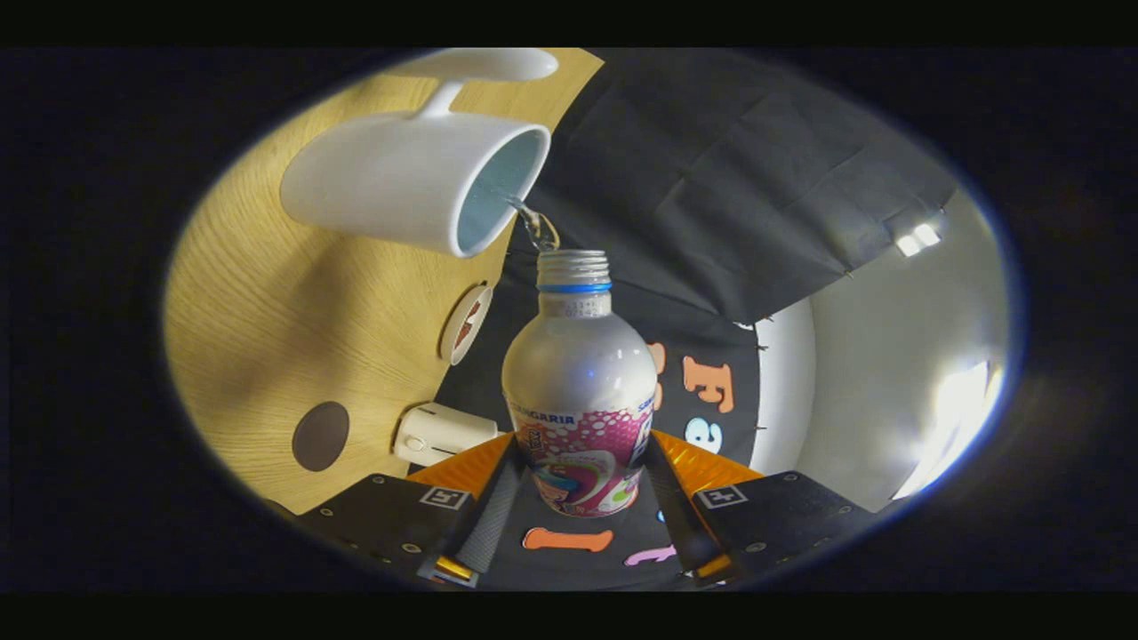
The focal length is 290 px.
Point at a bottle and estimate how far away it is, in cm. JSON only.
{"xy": [579, 367], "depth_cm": 9.7}
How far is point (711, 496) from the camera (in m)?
0.07
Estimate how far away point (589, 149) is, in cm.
61.3
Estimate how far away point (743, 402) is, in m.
1.08
